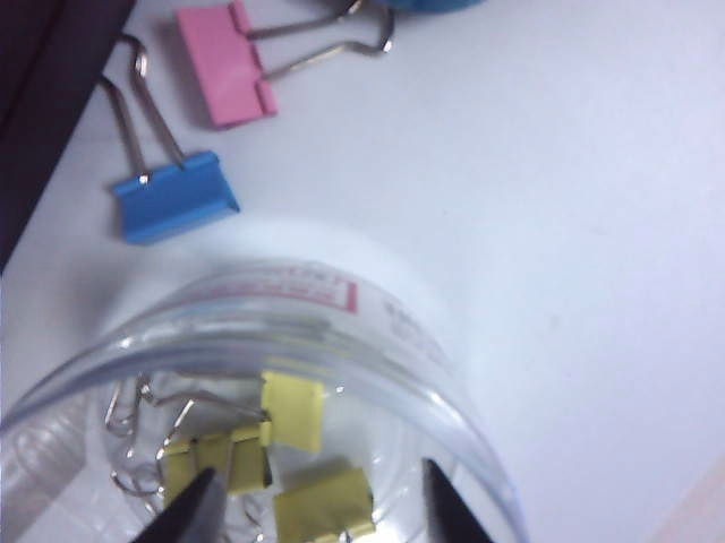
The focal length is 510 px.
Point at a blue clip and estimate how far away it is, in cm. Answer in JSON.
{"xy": [177, 198], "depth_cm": 11.9}
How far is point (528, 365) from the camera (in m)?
0.136
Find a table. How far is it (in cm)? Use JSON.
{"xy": [566, 227], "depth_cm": 12.8}
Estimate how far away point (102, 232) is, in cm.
12.5
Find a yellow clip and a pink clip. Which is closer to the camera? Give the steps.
Yellow clip: at (325, 506), depth ≈ 13.5 cm
Pink clip: at (232, 65), depth ≈ 11.4 cm
Depths: 11.4 < 13.5
Closer: pink clip
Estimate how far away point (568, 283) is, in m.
0.132
